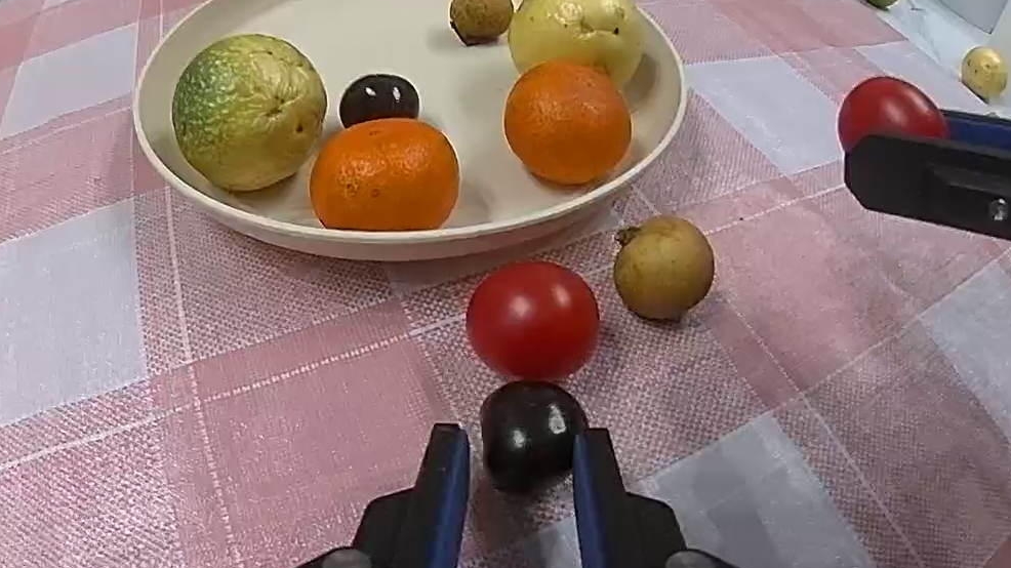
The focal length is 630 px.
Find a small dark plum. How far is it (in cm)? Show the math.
Pixel: (531, 435)
Endpoints: (530, 383), (540, 486)
Apparent span = sqrt((540 - 530)**2 + (486 - 383)**2) = 103 px
Real span ~ 2.2 cm
Distance = focal length * real span / apparent span = 630 * 2.2 / 103 = 13.5 cm
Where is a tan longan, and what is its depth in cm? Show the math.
Pixel: (664, 268)
Endpoints: (663, 215), (663, 323)
Apparent span = 323 - 215 = 108 px
Real span ~ 2.8 cm
Distance = focal length * real span / apparent span = 630 * 2.8 / 108 = 16.3 cm
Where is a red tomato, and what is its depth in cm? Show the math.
Pixel: (533, 319)
Endpoints: (466, 321), (600, 321)
Apparent span = 600 - 466 = 134 px
Real span ~ 3.1 cm
Distance = focal length * real span / apparent span = 630 * 3.1 / 134 = 14.6 cm
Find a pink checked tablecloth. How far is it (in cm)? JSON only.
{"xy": [29, 358], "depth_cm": 13.9}
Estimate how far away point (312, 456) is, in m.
0.136
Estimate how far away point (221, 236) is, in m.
0.175
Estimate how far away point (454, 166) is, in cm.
16.5
